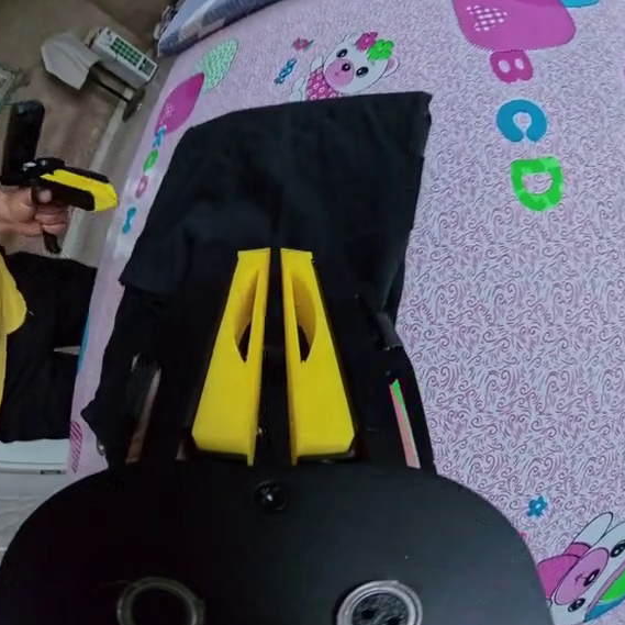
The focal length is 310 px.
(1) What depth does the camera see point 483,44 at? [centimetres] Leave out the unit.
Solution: 22.0
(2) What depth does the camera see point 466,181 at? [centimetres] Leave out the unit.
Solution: 22.9
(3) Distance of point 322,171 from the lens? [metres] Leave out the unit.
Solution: 0.250
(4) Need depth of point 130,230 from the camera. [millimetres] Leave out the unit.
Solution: 471
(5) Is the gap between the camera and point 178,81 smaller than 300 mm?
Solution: no
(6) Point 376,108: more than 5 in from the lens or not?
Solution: yes
